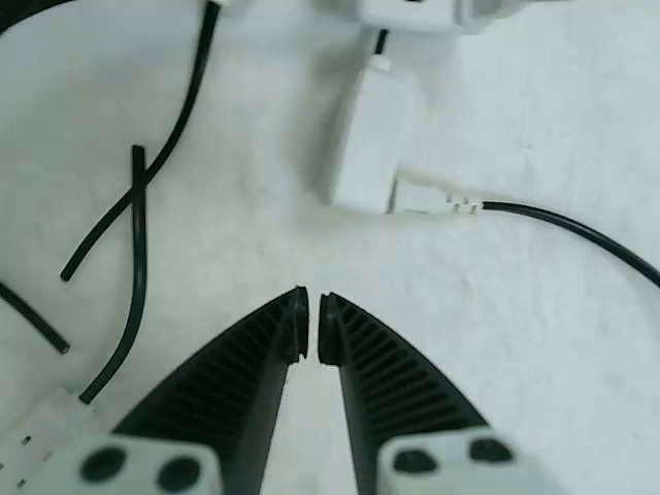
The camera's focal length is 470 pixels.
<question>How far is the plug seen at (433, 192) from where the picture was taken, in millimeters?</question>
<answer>171</answer>
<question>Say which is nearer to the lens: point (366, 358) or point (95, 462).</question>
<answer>point (95, 462)</answer>
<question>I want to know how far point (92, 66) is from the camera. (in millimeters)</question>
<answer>186</answer>
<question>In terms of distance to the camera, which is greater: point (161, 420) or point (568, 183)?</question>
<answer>point (568, 183)</answer>
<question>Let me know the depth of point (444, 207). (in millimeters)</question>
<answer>174</answer>
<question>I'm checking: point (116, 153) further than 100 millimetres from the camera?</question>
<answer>Yes.</answer>
